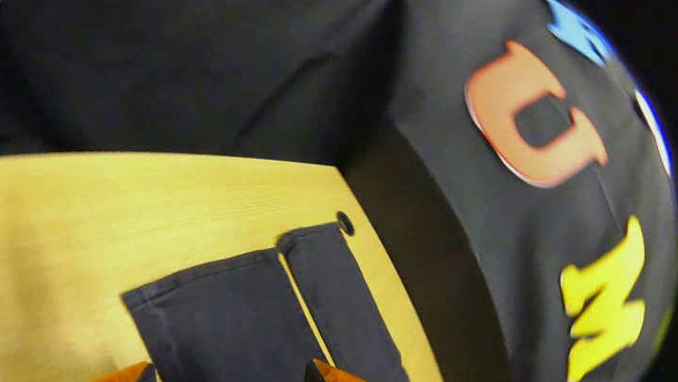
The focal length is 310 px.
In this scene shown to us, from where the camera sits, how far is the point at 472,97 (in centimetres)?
53.3

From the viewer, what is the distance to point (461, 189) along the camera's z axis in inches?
21.76

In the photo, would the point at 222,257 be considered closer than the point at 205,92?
Yes

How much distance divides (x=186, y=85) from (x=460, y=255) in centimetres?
63.5

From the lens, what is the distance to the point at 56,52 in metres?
0.300

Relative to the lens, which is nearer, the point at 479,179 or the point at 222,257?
the point at 222,257

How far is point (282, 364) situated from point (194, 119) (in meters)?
0.551

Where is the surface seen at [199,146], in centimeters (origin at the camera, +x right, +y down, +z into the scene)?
(-29.9, -12.2, 62.4)

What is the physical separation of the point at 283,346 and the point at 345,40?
2.047ft

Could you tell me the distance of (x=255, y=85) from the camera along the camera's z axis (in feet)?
1.881

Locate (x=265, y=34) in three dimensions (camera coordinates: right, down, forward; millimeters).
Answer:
(-105, -341, 497)

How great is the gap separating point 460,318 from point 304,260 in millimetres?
433

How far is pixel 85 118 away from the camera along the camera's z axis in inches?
16.94

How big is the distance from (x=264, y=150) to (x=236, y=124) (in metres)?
0.114

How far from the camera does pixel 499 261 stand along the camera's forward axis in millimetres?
525

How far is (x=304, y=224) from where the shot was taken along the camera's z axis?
0.404m

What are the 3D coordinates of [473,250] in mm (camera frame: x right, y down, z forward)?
(269, 111, 545)

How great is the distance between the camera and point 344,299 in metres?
0.357

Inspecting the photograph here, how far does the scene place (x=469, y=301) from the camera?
1.814 feet

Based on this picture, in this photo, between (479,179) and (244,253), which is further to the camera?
(479,179)

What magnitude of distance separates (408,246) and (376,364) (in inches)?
12.56
